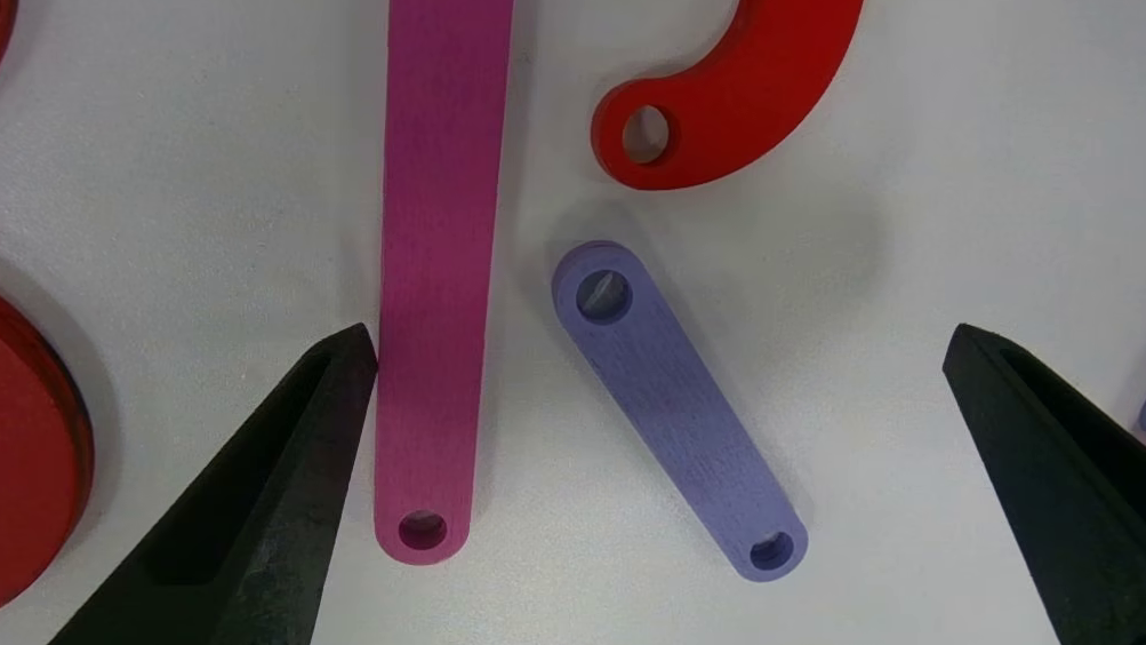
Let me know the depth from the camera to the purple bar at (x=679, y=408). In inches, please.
approx. 5.6 inches
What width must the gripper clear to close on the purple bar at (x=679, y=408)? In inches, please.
approx. 0.7 inches
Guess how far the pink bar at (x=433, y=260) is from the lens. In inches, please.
approx. 4.8 inches
